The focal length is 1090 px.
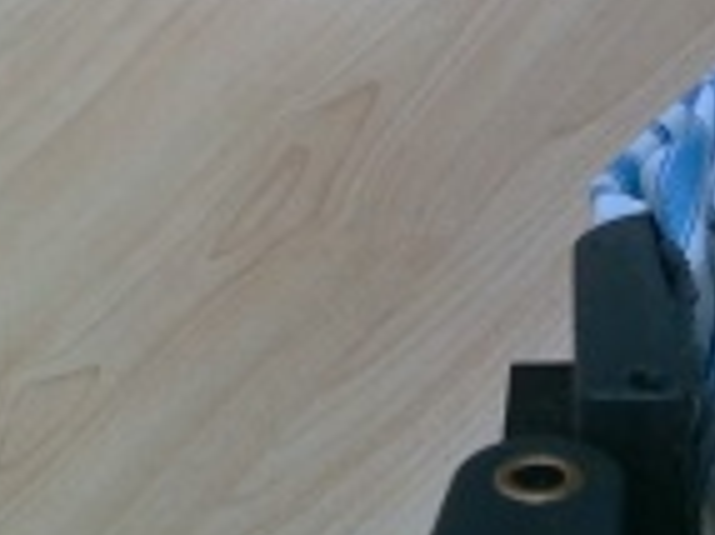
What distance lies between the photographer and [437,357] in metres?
0.253

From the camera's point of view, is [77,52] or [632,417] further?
[77,52]

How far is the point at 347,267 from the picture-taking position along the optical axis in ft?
0.885

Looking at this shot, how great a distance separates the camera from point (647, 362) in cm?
7.7

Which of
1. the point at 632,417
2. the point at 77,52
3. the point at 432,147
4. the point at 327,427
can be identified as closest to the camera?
the point at 632,417

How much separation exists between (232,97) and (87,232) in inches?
1.99

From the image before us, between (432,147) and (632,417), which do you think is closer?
(632,417)

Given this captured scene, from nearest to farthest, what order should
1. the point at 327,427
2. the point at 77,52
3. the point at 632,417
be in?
the point at 632,417, the point at 327,427, the point at 77,52

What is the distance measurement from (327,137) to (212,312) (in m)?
0.053

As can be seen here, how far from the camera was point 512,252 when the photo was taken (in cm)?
25.9

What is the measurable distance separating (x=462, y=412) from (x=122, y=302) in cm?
9.1

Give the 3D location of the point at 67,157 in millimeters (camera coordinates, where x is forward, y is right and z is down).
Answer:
(307, -74, -29)

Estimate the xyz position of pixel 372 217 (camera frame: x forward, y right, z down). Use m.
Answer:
(0.273, 0.005, -0.012)

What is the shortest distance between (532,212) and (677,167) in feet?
0.548

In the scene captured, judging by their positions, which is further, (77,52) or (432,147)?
(77,52)

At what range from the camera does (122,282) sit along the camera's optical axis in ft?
0.937

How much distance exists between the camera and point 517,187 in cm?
26.6

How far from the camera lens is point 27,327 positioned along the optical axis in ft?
0.944

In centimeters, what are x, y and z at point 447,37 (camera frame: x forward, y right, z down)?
(29.0, 2.5, -6.1)

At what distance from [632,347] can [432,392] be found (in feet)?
0.564

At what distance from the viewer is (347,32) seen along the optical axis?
30.0 cm

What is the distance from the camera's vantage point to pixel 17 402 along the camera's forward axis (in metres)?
0.279

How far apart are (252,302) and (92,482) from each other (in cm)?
5.4
